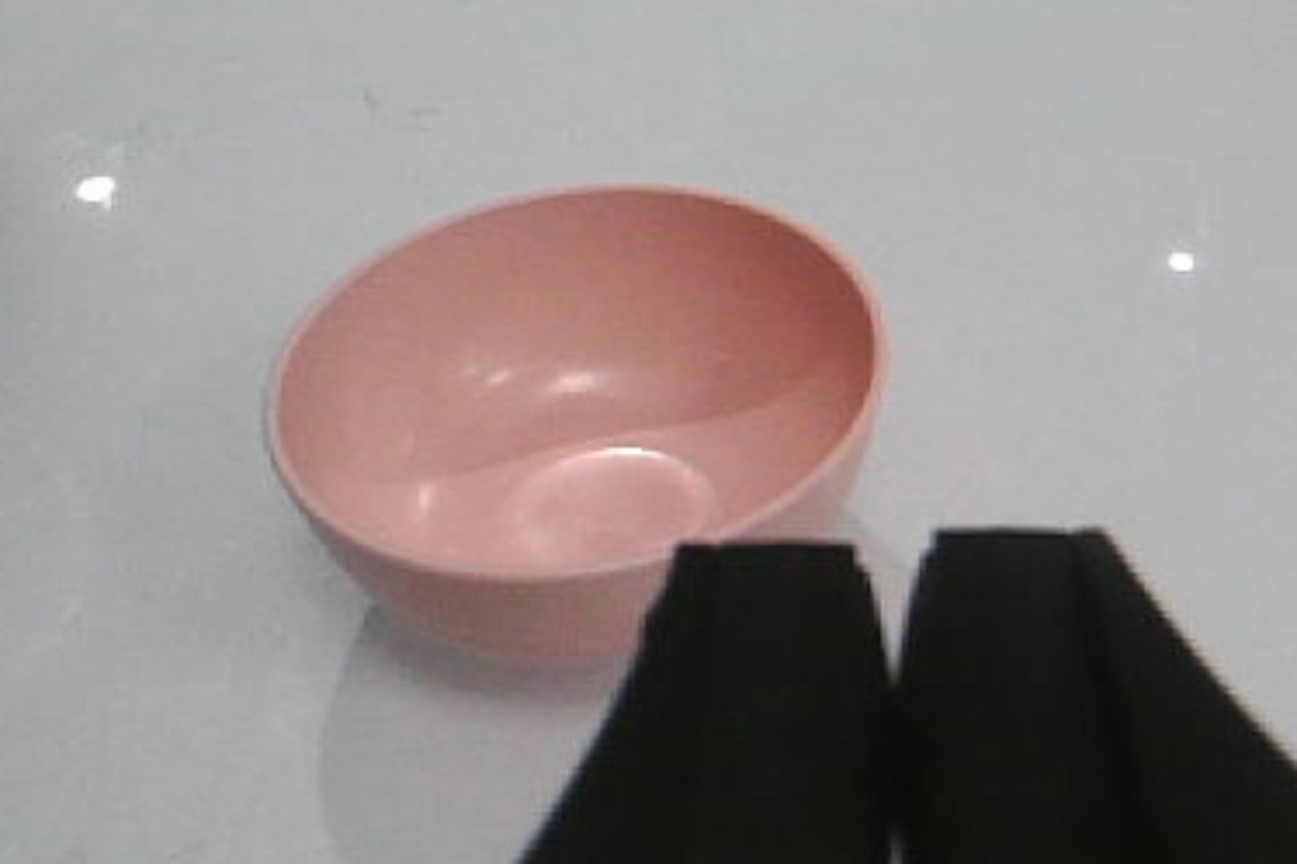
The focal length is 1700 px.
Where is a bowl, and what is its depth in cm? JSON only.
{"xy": [573, 379], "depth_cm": 42.6}
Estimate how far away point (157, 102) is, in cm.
58.3
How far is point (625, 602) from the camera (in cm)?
33.0
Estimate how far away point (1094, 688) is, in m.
0.100
